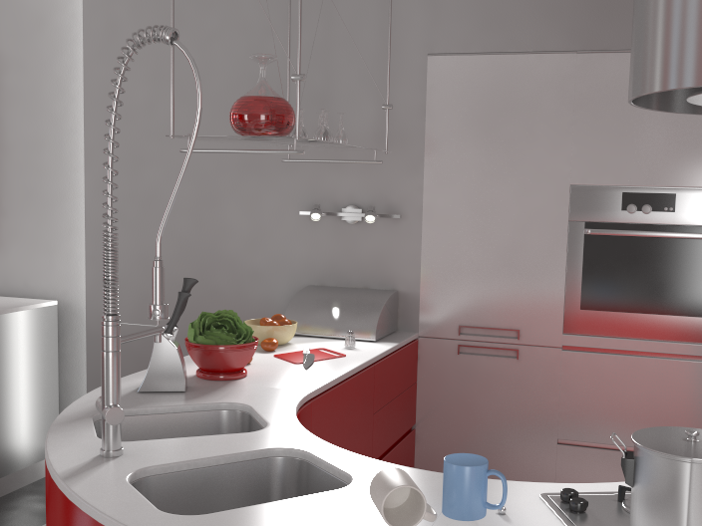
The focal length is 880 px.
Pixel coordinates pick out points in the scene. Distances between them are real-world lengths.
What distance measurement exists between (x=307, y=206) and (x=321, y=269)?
0.28 m

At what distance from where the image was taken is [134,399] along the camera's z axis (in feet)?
8.07

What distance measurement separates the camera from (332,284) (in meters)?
3.84

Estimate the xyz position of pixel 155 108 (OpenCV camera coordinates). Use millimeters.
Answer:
(-888, -702, 4068)

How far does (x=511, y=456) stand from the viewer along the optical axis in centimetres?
363

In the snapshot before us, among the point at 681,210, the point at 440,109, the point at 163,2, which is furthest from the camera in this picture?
the point at 163,2

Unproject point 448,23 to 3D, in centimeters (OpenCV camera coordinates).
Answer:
(39, -97, 359)

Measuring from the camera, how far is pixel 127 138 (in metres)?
4.13

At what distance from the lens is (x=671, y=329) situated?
3386 millimetres

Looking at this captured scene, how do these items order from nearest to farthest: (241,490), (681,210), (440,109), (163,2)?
1. (241,490)
2. (681,210)
3. (440,109)
4. (163,2)

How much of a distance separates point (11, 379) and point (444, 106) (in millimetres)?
2376

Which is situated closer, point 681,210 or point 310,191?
point 681,210

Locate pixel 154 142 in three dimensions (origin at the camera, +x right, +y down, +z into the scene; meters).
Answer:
(-0.90, -0.55, 4.09)

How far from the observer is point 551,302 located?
353 cm

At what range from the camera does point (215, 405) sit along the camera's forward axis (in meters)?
2.44

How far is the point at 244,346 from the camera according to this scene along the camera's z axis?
2709mm

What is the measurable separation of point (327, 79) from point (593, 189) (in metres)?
1.21

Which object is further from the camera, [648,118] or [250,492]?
[648,118]

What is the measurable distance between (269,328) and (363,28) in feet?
4.40

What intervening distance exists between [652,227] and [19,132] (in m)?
3.13

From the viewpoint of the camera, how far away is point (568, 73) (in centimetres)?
345

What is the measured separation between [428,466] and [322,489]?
1.90 m

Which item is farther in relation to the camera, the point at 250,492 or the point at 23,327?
the point at 23,327
